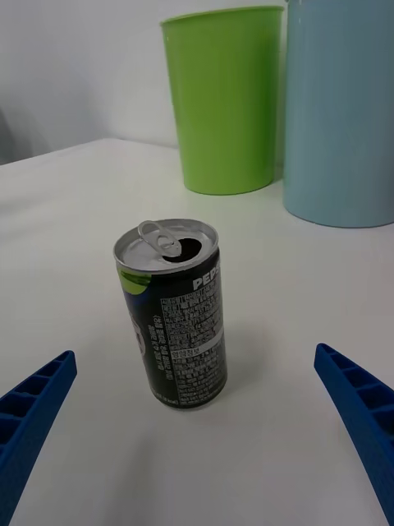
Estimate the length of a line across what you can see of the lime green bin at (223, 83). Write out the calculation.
Physical span ~ 14.3 cm
Edge pixels: (174, 108), (276, 96)
Span in pixels = sqrt((276 - 174)**2 + (108 - 96)**2) = 103 px
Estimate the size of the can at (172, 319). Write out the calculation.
Physical span ~ 11.2 cm
Edge pixels: (163, 220), (181, 408)
Span in pixels = sqrt((181 - 163)**2 + (408 - 220)**2) = 189 px
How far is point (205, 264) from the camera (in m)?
0.15
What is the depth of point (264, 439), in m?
0.18
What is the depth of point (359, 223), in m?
0.36
